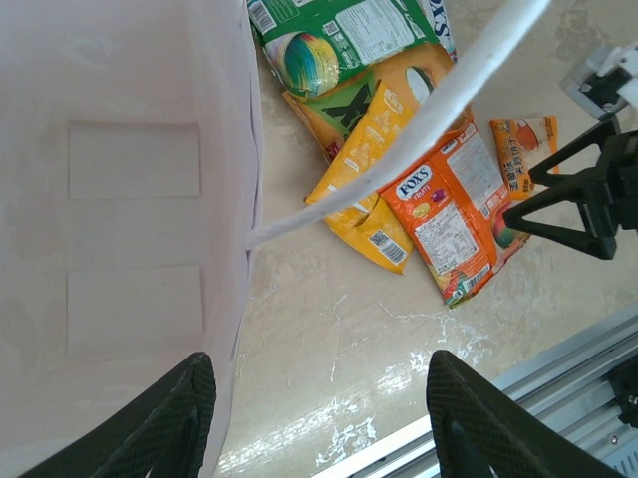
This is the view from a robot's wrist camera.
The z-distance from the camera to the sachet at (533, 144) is 17.4in.
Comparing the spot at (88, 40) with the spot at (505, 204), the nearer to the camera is the spot at (88, 40).
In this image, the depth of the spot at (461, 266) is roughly 15.3in.
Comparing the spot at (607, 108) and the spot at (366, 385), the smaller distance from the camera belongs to the spot at (607, 108).
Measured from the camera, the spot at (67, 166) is 13.3in away.
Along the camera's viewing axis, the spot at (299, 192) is 15.2in out.
